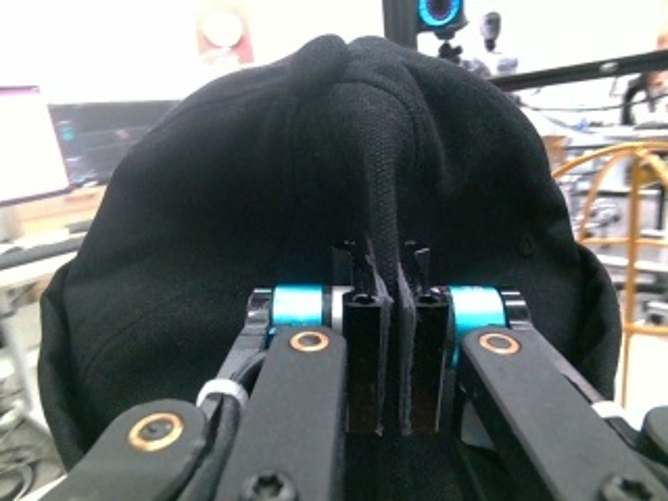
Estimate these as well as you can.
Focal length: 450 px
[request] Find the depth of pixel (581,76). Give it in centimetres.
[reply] 106.1
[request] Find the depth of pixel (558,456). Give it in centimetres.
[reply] 5.2
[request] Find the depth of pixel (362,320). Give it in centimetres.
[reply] 8.4
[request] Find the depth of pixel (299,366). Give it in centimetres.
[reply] 6.7
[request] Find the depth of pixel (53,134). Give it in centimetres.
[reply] 156.2
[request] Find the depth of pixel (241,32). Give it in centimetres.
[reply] 352.8
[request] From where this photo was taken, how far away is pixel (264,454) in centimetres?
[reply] 5.1
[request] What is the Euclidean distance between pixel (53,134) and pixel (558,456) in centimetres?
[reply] 186.2
